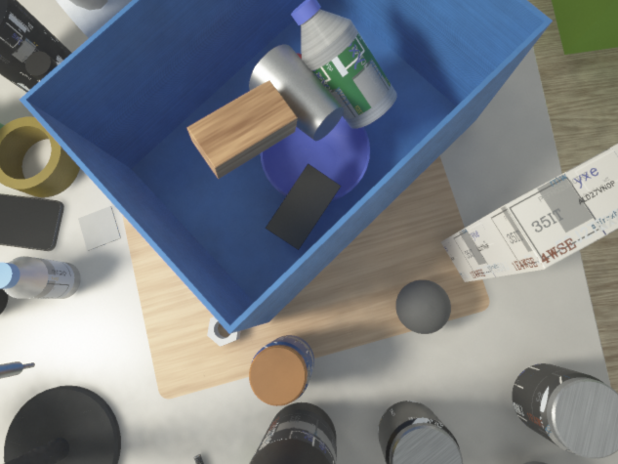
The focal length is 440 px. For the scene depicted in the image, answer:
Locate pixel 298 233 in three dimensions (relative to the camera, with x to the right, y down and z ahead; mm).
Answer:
(-13, 2, 532)

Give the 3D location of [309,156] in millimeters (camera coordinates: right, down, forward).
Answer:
(0, -105, 610)

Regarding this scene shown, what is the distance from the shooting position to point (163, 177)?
0.622 metres

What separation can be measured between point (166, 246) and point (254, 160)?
245 millimetres

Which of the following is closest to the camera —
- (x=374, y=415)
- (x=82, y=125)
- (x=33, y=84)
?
(x=82, y=125)

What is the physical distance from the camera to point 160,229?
0.454 meters

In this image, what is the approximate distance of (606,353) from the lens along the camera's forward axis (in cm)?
142.5

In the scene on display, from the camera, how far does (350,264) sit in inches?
23.22

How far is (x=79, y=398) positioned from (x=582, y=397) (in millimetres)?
597

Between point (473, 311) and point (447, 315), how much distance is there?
0.233 feet

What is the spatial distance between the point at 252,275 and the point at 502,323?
1.099 feet

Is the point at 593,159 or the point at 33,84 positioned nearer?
the point at 593,159

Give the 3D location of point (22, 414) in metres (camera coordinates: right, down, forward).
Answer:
(-0.375, 0.239, 0.572)

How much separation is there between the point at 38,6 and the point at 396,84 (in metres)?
0.572

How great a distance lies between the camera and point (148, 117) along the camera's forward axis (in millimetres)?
570

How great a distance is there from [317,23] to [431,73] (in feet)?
0.707

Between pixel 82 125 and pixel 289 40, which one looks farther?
pixel 289 40

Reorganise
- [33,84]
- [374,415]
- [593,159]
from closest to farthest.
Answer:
[593,159] < [374,415] < [33,84]

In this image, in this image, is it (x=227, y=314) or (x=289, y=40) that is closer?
(x=227, y=314)

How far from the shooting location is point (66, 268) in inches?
23.12

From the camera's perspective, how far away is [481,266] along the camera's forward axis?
48.8 cm

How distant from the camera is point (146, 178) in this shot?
624mm

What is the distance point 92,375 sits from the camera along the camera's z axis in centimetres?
58.8
